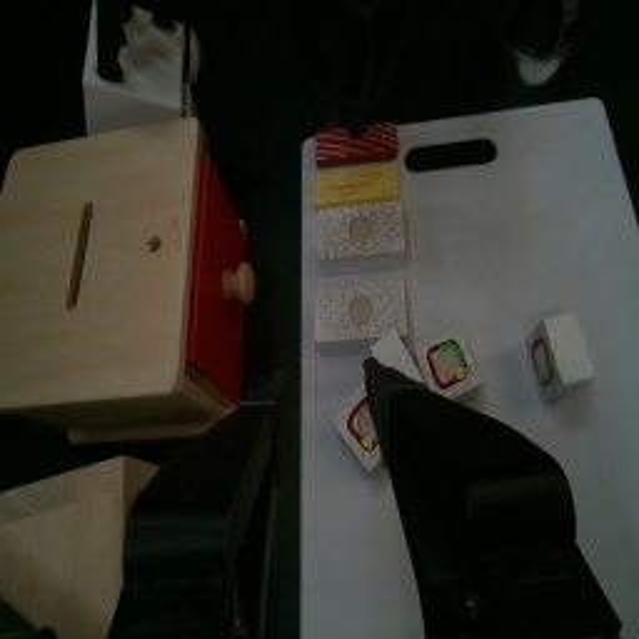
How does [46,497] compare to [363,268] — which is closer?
[46,497]

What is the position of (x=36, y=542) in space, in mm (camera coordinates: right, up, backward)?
(-137, -80, -187)

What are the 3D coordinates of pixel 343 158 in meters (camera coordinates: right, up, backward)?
(0.019, 0.103, -0.327)

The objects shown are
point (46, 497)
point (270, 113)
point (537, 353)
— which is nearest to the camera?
point (46, 497)

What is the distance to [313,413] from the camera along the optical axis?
0.299 m

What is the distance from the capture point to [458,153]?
0.334 metres

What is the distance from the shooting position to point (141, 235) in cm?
23.9

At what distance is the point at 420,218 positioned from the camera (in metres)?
0.324

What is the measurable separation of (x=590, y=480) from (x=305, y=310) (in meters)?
0.219

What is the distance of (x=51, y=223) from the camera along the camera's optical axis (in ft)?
0.831

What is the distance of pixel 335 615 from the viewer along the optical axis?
0.262m

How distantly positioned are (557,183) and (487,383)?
140 millimetres

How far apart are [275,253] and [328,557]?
18.6 centimetres

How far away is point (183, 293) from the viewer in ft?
0.742

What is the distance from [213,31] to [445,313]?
1.097 feet

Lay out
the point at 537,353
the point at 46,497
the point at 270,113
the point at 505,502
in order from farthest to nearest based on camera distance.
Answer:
the point at 270,113, the point at 537,353, the point at 46,497, the point at 505,502

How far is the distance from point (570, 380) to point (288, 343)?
198 mm

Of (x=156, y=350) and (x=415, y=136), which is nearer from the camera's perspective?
(x=156, y=350)

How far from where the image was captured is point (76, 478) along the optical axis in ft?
0.624

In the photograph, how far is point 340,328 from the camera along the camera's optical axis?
292mm

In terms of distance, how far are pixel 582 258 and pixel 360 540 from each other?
23.0 centimetres

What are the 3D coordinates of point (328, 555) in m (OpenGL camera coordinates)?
(0.005, -0.122, -0.273)
